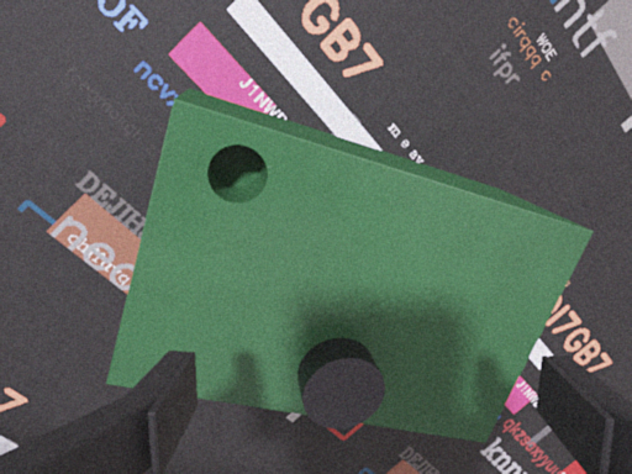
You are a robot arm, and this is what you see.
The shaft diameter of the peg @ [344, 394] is 0.032 m.
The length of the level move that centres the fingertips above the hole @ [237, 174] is 0.050 m.
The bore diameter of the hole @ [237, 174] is 0.020 m.
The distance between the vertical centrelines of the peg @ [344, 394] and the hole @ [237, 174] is 0.090 m.
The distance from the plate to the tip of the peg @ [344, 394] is 0.014 m.
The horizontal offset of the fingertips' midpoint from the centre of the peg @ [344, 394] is 0.043 m.
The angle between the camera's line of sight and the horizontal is 68°.
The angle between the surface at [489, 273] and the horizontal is 0°.
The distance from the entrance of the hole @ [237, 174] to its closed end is 0.024 m.
